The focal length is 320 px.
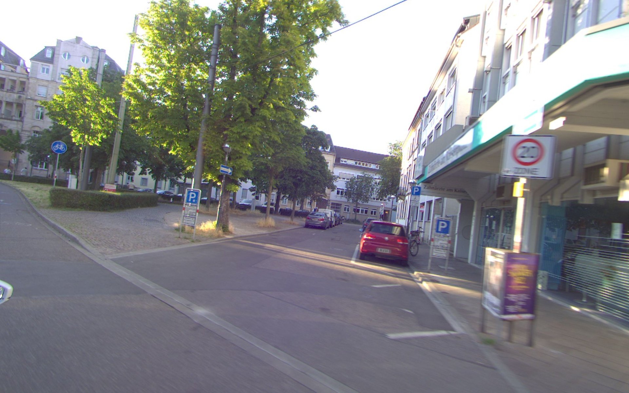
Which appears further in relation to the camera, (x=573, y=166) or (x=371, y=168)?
(x=371, y=168)

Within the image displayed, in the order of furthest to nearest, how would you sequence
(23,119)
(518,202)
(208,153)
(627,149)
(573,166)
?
(23,119), (208,153), (518,202), (573,166), (627,149)

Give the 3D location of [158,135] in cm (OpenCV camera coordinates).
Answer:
(-663, -282, 1357)

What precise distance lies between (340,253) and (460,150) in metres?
5.95

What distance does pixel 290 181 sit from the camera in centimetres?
2767

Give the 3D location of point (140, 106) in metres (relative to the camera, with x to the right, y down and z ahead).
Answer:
(-7.42, -4.01, 13.69)

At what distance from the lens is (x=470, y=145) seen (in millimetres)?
8262

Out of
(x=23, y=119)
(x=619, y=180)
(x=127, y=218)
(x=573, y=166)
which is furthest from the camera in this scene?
(x=23, y=119)

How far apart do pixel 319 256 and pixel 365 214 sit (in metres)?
60.6

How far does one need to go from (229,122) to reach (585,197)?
1155 cm

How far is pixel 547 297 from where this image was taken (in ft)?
26.6

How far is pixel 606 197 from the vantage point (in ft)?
22.1

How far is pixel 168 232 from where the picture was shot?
12579mm

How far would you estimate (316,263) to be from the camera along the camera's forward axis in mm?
9560

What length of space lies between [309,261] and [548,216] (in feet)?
22.8

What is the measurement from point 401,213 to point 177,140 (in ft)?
117

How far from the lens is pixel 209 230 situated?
13290 millimetres

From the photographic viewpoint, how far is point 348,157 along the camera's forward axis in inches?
2851

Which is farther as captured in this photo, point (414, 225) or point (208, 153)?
point (414, 225)

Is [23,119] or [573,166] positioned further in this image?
[23,119]

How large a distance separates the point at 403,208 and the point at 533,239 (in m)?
33.5

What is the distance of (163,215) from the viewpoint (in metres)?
19.3

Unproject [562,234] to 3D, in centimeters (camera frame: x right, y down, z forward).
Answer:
(691, 80, 906)
